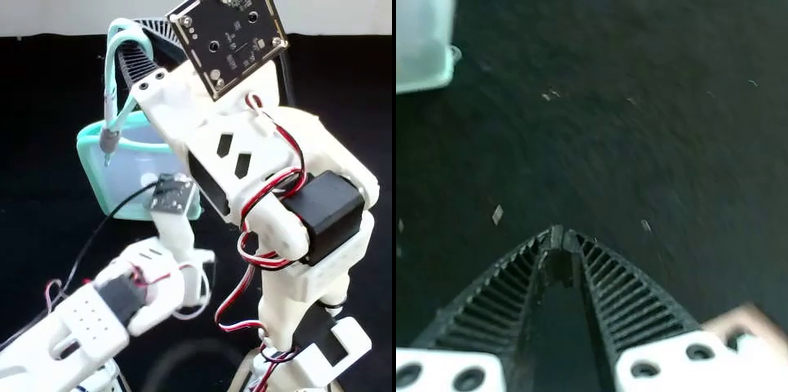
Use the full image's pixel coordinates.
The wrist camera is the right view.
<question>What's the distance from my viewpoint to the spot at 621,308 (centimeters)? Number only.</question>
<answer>9.6</answer>
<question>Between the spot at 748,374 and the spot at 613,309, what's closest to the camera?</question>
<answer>spot at 748,374</answer>
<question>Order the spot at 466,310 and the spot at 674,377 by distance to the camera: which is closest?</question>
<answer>spot at 674,377</answer>
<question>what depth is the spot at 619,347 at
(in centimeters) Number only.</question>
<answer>8.3</answer>
